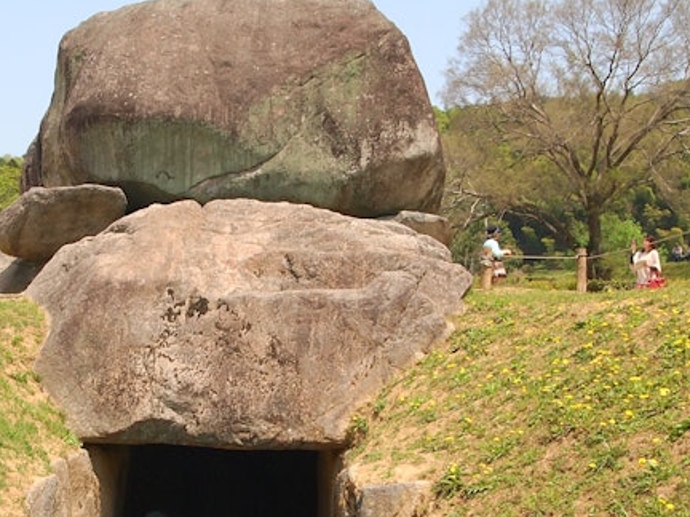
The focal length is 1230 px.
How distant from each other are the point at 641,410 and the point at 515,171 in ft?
91.1

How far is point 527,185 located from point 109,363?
25.9 meters

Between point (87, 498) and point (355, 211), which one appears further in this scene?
point (355, 211)

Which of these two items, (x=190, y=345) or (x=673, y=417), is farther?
(x=190, y=345)

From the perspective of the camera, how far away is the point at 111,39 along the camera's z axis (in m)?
17.2

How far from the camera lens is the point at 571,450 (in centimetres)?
1001

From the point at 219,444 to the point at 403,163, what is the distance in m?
5.14

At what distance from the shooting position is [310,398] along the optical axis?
44.4 feet

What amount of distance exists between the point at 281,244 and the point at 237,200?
171 centimetres

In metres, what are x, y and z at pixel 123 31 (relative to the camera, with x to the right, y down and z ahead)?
(-3.08, -3.15, 17.18)

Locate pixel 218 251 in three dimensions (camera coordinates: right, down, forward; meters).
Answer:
(-1.53, -0.09, 14.79)

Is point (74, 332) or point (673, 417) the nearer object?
point (673, 417)

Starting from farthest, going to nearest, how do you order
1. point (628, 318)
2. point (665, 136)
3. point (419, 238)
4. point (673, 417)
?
point (665, 136)
point (419, 238)
point (628, 318)
point (673, 417)

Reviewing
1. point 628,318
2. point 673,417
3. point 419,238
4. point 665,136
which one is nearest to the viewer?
point 673,417

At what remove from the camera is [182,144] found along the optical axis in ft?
54.2

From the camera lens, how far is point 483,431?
11370mm

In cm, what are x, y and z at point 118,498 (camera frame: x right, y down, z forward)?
(-285, 303, 1518)

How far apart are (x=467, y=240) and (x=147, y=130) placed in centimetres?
3245

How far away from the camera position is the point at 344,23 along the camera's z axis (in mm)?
17070

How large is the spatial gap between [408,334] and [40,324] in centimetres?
431

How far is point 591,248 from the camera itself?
3273cm

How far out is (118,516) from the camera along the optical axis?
15163 mm

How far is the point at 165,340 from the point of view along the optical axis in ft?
45.1
